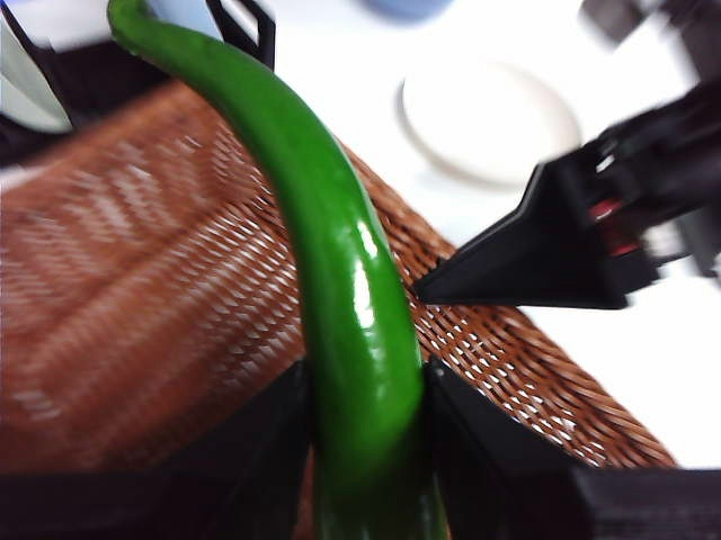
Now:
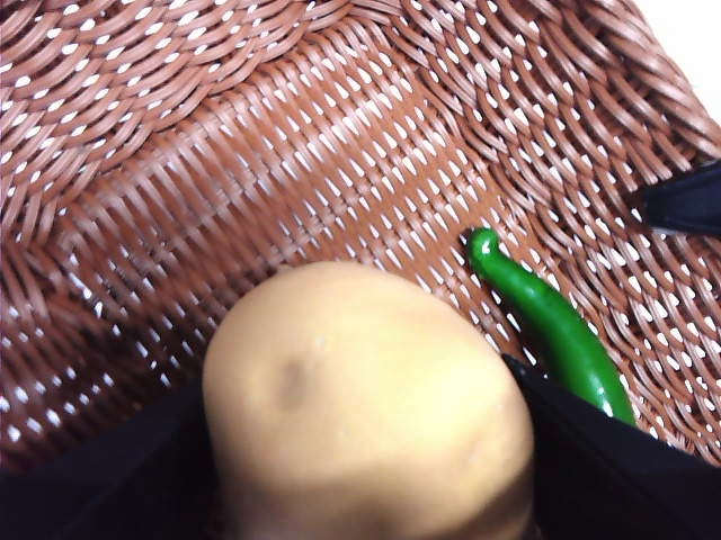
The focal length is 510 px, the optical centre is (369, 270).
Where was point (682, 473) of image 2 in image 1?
on the gripper
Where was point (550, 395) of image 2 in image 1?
on the gripper
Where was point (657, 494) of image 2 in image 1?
on the gripper
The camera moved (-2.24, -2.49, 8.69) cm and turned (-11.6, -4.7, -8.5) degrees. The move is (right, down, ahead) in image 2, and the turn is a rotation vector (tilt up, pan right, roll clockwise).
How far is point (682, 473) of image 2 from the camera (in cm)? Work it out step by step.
Same point in image 1: it moves with the camera, so can't triangulate
Depth by eye ≈ 7.5 cm
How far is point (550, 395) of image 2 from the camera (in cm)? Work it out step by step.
Same point in image 1: it moves with the camera, so can't triangulate
Depth by eye ≈ 10.6 cm
